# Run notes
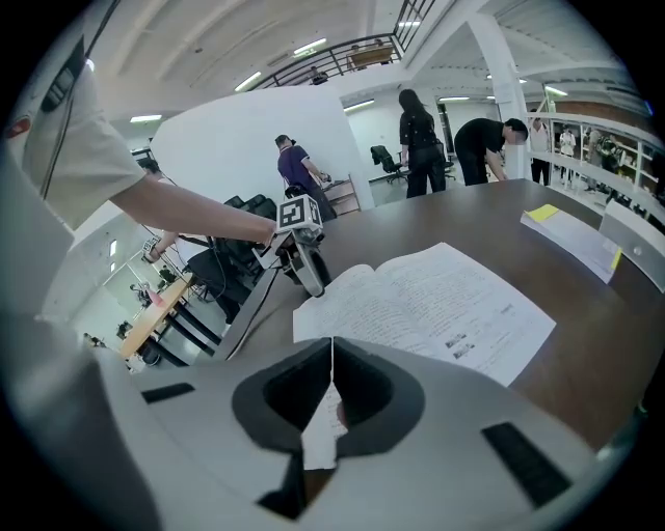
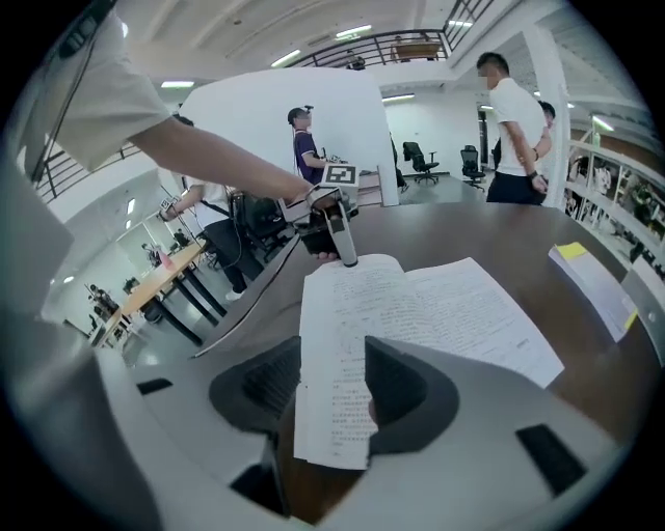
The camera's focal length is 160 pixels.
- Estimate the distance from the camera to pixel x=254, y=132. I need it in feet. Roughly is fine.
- In camera coordinates, pixel x=254, y=132 has a depth of 7 feet.
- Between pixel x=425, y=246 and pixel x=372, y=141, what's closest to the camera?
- Between pixel x=425, y=246 and pixel x=372, y=141, the lens is nearest to pixel x=425, y=246.
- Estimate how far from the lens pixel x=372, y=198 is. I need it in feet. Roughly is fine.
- From the lens, pixel x=372, y=198 is about 7 feet away.
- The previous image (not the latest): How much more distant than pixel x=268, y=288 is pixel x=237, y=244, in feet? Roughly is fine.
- Relative to pixel x=268, y=288, pixel x=237, y=244 is further back by 5 feet.
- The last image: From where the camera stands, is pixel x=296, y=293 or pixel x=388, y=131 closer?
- For pixel x=296, y=293 versus pixel x=388, y=131, closer to the camera is pixel x=296, y=293.
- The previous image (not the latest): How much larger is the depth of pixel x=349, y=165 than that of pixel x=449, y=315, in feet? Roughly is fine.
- The difference in camera distance, pixel x=349, y=165 minus pixel x=449, y=315, is 6 feet.
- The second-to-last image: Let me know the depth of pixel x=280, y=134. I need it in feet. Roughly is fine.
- Measured from the camera, pixel x=280, y=134 is 6 feet away.
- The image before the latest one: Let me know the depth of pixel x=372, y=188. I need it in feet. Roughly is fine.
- Judging by eye, pixel x=372, y=188 is 13 feet from the camera.
